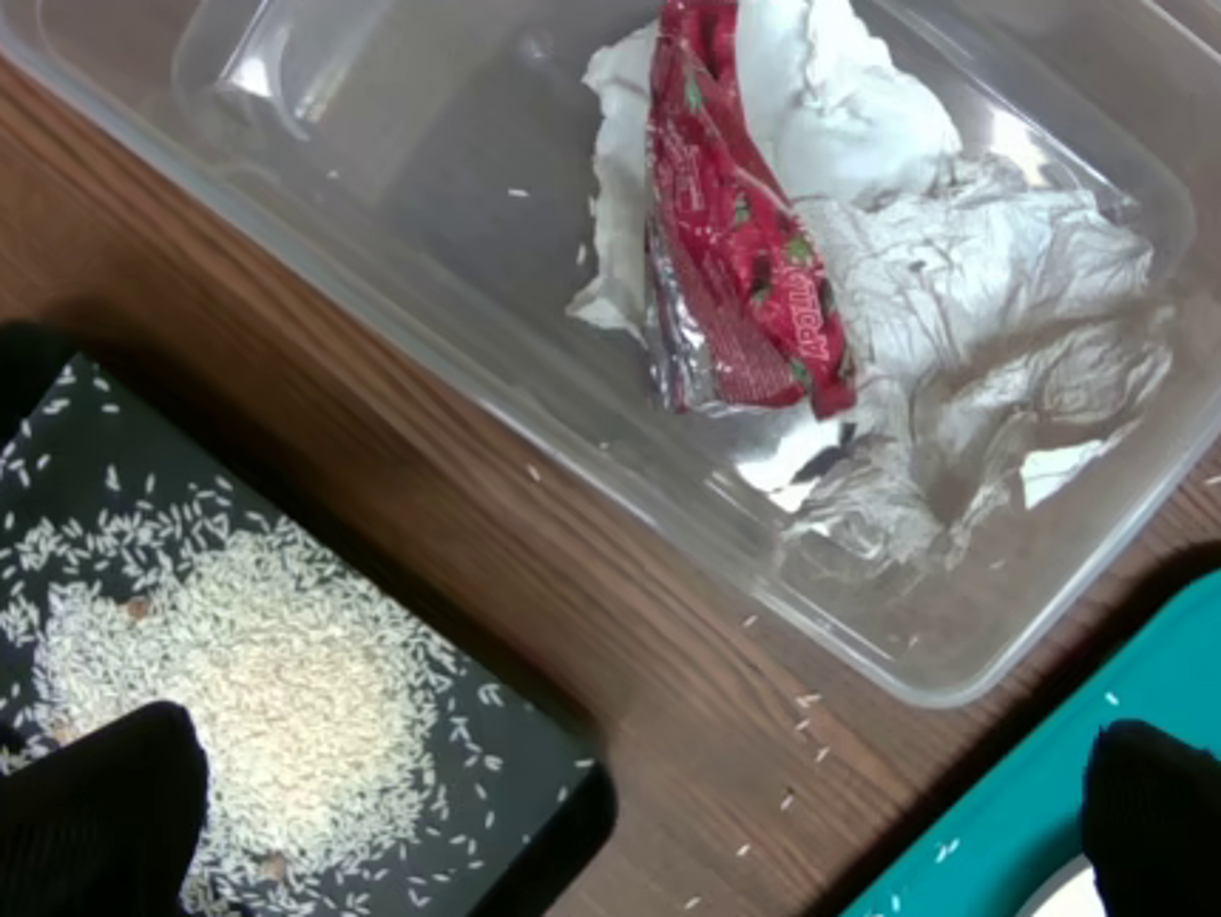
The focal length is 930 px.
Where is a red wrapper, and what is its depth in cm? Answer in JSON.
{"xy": [748, 330], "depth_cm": 28.2}
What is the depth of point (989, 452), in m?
0.27
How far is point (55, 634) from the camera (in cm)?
34.8
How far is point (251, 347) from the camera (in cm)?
33.9
